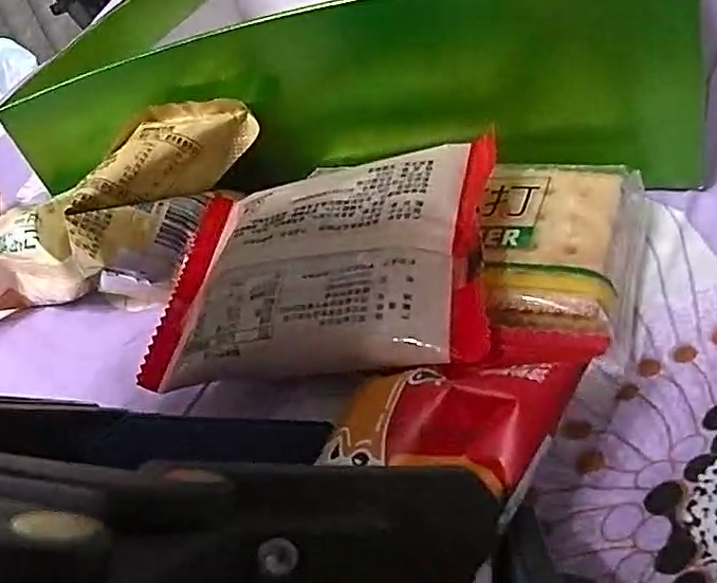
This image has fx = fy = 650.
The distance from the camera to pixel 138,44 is 32.2 cm.
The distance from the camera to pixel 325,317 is 14.7 cm.
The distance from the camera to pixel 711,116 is 19.7 cm.
